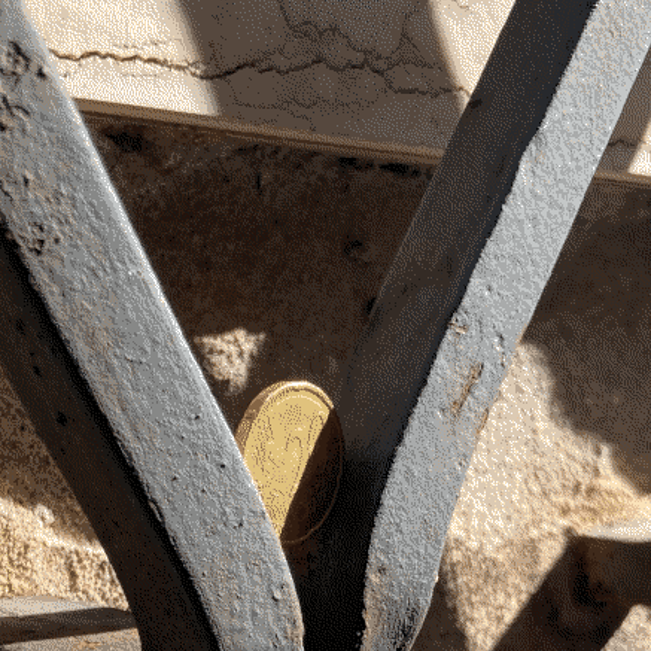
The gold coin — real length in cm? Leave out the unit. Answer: 2.3
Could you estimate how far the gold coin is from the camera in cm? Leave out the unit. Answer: 29.7
